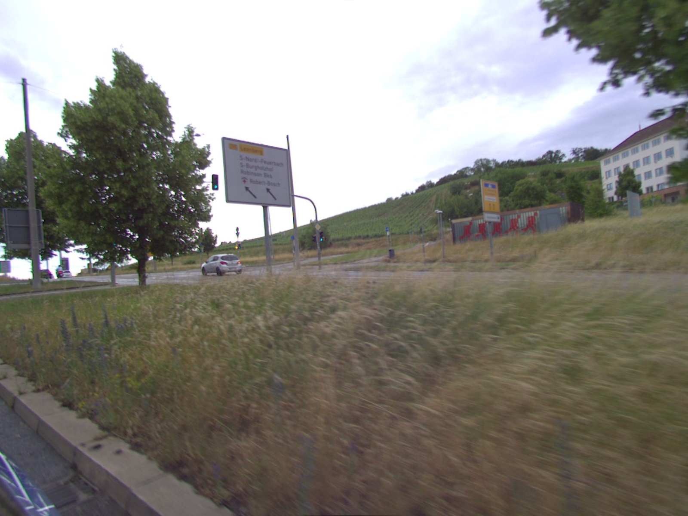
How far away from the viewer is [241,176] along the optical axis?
12.2 metres

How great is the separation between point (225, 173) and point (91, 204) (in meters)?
5.35

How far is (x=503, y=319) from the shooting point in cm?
447

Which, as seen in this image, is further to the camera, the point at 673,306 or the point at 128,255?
the point at 128,255

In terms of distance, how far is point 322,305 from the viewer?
5322 mm

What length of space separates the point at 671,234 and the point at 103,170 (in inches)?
1222

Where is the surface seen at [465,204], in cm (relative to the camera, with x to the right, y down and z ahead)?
(2206, -944, 7766)

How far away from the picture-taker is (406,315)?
5.96 m

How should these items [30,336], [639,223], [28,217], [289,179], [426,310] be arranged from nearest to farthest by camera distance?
[426,310] < [30,336] < [289,179] < [28,217] < [639,223]

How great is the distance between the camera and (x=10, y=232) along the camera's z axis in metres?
24.4

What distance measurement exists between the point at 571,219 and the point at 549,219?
1.88m

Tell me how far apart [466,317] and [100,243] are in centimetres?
1316

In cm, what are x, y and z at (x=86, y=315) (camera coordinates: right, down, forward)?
(-479, 105, 809)

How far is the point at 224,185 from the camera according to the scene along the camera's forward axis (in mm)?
11821

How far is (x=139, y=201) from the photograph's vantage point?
14.0 meters

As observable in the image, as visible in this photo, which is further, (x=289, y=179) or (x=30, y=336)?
(x=289, y=179)

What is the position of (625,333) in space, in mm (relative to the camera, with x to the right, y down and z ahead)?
(2605, 679, 3920)

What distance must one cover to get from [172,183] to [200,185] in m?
1.69

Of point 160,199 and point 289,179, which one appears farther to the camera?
point 160,199

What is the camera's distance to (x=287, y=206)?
13251 millimetres

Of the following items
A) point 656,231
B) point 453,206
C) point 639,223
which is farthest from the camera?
point 453,206

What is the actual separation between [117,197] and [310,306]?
470 inches

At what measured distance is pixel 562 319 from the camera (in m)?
4.19
